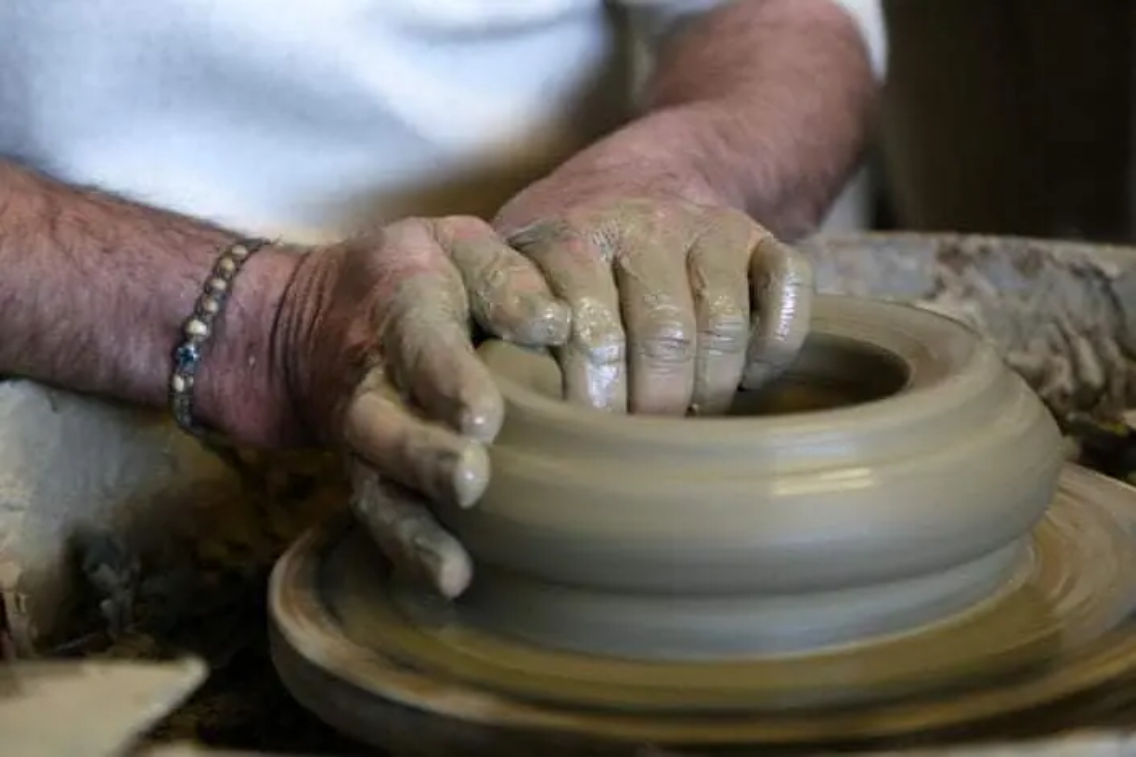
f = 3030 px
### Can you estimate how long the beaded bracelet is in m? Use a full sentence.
Measured along its longest side, the beaded bracelet is about 0.08 meters.

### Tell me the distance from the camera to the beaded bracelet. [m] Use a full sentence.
From the viewpoint of this photo, the beaded bracelet is 1.22 meters away.

